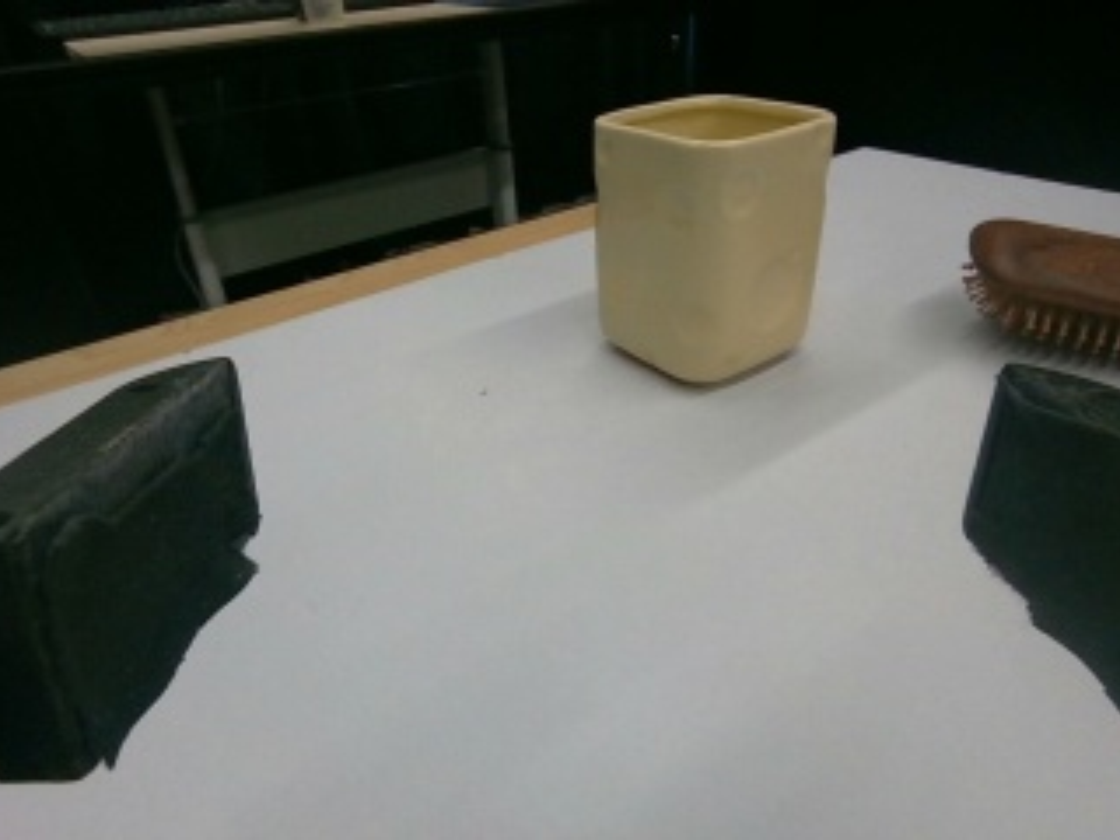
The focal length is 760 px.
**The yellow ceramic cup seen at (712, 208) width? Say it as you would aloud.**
Ten centimetres

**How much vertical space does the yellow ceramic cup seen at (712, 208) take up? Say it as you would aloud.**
Eleven centimetres

